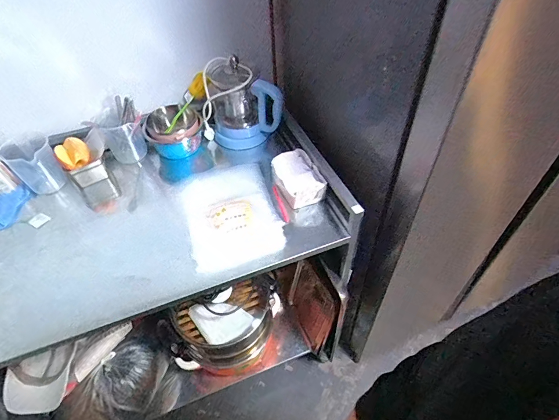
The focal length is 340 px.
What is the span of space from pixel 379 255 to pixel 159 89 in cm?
92.8

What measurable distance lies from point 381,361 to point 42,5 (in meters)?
1.688

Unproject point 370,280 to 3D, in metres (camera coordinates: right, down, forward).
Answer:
(0.341, 0.265, 1.275)

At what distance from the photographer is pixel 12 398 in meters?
0.970

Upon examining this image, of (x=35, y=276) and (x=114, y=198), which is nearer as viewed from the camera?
(x=35, y=276)

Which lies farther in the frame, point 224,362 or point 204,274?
point 224,362

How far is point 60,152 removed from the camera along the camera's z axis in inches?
35.40

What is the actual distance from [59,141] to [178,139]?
327mm

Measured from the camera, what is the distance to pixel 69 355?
106.5cm

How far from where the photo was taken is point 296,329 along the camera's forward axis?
1375mm

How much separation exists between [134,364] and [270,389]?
21.74 inches

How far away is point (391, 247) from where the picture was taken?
1.183 meters

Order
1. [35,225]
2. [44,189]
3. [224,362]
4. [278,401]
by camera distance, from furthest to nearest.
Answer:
1. [278,401]
2. [224,362]
3. [44,189]
4. [35,225]

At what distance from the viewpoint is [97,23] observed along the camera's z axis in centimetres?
94.4

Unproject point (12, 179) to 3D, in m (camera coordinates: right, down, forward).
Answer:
(-0.749, -0.085, 0.952)

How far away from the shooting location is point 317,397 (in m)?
1.336

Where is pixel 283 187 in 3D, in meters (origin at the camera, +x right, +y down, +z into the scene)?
(0.011, -0.059, 0.894)

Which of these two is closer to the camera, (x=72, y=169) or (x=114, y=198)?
(x=72, y=169)

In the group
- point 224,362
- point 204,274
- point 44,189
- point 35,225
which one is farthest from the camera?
point 224,362

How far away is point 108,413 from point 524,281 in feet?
5.997

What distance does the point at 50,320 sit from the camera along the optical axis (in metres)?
0.717

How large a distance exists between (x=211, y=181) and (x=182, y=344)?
536mm

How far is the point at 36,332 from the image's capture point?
2.287 ft
